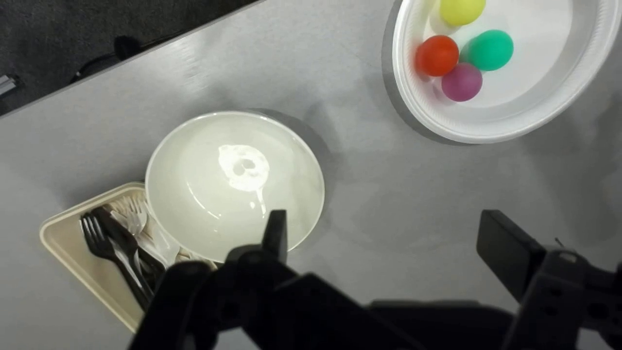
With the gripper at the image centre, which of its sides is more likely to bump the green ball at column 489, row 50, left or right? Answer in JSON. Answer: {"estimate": "right"}
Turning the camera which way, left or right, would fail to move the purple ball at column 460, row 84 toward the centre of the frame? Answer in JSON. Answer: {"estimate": "left"}
